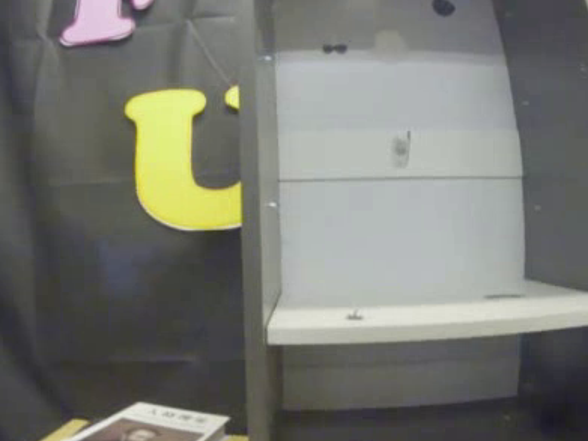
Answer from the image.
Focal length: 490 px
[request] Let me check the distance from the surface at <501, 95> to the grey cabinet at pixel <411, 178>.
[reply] Around 6.0 centimetres.
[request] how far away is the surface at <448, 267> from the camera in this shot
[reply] Around 18.2 centimetres.
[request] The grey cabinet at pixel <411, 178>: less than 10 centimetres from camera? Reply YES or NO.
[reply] NO.
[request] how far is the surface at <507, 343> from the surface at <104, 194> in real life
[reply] Around 21.5 centimetres.
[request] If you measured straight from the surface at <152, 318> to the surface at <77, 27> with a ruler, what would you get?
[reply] Around 20.7 centimetres.
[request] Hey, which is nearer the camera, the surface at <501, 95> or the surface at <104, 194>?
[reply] The surface at <501, 95>.
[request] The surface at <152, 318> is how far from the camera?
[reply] Around 23.9 centimetres.
